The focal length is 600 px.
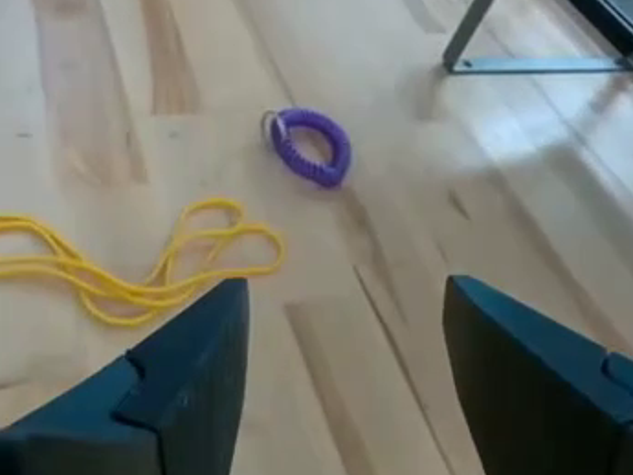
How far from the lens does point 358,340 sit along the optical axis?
280mm

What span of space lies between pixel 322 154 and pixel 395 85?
101 mm

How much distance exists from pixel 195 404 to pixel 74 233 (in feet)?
0.725

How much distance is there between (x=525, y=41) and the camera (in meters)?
0.505

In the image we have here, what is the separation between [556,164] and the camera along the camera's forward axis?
1.342 feet

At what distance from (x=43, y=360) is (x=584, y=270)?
29.1 cm

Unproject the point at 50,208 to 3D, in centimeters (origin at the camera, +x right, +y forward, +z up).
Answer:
(-12.3, 27.3, 1.4)

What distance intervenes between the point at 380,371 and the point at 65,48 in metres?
0.252

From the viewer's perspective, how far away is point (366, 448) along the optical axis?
0.250 metres

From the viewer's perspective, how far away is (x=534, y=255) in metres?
0.349

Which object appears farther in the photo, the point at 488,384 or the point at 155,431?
the point at 488,384

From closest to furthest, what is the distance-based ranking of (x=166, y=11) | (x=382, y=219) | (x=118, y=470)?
(x=118, y=470) → (x=382, y=219) → (x=166, y=11)

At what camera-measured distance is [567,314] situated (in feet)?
1.077

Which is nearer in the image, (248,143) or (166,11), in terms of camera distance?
(248,143)

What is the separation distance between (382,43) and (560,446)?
0.405 meters

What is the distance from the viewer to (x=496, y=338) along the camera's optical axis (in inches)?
3.40

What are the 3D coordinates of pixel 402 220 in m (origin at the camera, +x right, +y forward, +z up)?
(0.048, 0.334, 0.009)

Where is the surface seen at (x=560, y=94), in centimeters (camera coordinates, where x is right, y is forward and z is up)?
(19.1, 46.7, 11.2)

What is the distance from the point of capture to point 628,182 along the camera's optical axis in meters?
0.421

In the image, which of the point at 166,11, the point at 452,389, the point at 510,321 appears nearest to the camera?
the point at 510,321

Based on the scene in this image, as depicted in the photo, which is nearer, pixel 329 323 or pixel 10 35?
pixel 329 323

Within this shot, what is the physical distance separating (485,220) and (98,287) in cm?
21.8

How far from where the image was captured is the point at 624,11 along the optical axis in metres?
0.552
